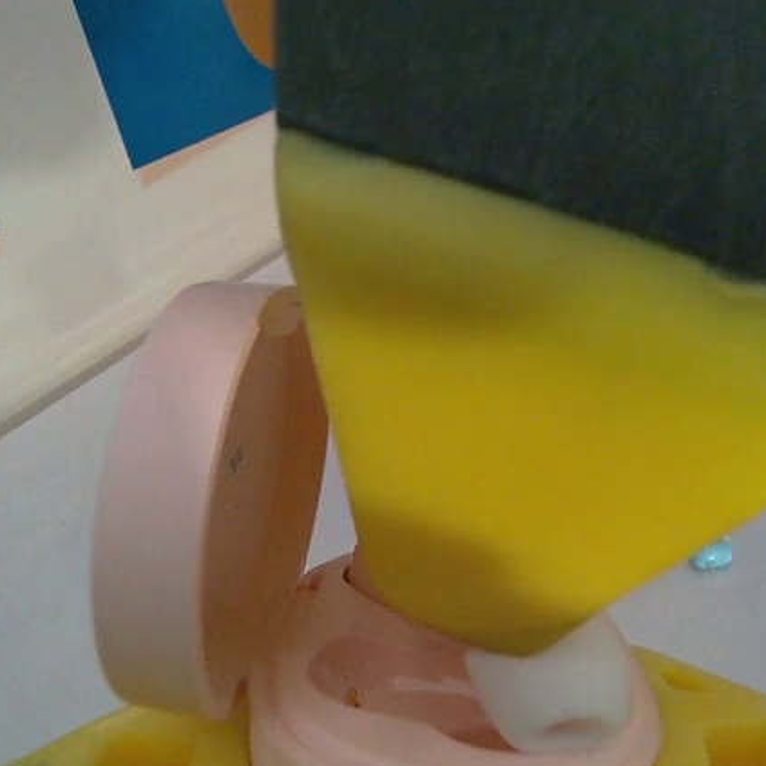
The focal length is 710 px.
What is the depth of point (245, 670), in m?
0.067
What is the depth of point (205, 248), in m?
0.674
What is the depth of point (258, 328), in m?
0.062
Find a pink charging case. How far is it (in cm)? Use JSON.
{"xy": [383, 765], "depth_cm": 5.4}
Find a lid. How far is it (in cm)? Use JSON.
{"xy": [171, 511], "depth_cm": 5.0}
